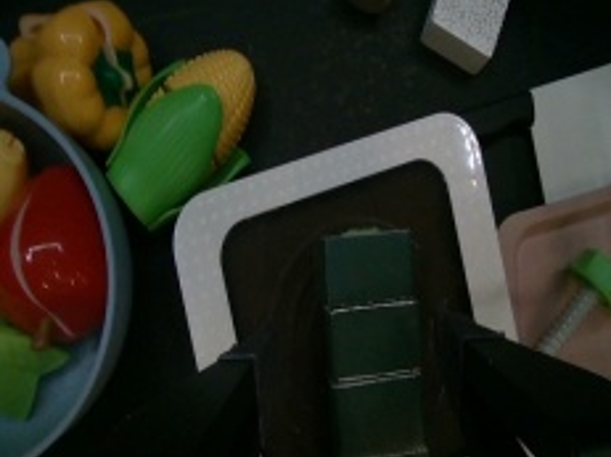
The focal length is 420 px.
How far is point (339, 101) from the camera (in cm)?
22.9
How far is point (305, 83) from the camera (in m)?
0.227
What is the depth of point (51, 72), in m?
0.171
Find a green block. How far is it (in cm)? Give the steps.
Position in the image: (382, 416)
Endpoints: (335, 420), (419, 412)
Size in the image = √((419 − 335)² + (420 − 412)²) = 84 px
Actual size ≈ 3.5 cm
Depth = focal length × actual size ÷ size in the image = 420 × 3.5 ÷ 84 = 17.5 cm
